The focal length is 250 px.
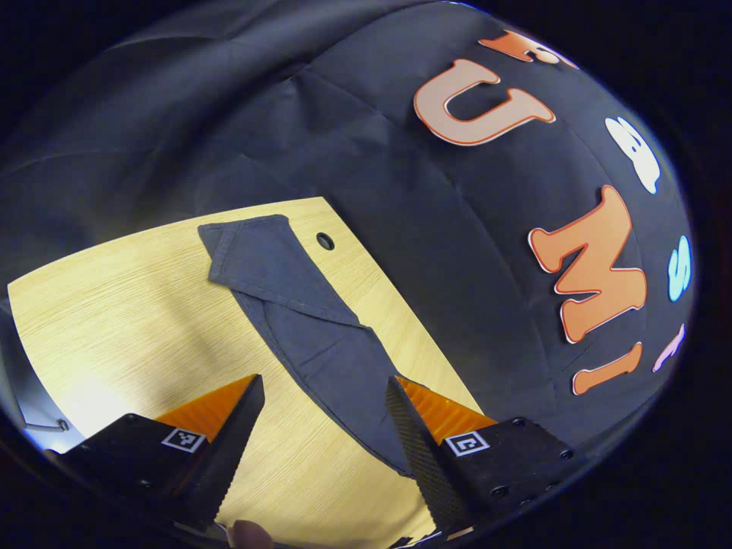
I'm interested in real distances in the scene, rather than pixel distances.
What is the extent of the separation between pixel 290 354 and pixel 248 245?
231 mm

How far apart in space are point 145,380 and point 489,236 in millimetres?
703

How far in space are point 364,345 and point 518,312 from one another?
0.433m

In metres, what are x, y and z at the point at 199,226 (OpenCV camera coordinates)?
(-0.279, -0.097, 0.337)

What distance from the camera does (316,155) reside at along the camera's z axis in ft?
2.153

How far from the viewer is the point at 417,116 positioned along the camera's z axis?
48.9 cm

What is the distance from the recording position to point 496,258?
546mm

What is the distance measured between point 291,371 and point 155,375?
0.200 m

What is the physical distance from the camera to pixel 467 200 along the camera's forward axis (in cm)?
52.6

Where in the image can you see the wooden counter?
(129,320)

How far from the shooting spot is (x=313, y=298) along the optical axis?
0.452 meters

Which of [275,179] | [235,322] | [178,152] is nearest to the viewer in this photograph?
[235,322]

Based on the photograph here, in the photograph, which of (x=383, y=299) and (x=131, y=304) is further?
(x=383, y=299)

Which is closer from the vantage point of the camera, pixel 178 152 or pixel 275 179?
pixel 178 152

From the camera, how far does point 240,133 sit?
0.556 meters

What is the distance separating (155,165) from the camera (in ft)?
1.388

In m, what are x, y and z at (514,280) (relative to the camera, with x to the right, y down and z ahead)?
(0.381, 0.016, 0.541)

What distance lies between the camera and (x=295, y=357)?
0.349m
